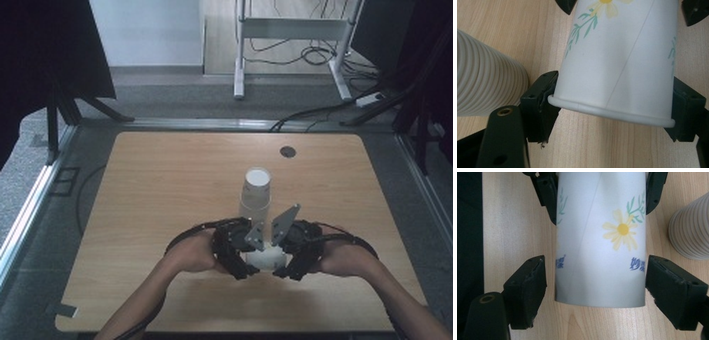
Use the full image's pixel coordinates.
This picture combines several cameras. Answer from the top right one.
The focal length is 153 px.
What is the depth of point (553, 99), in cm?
5.9
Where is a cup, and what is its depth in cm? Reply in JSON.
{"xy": [619, 59], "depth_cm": 5.0}
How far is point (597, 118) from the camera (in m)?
0.166
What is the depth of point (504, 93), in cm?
14.8
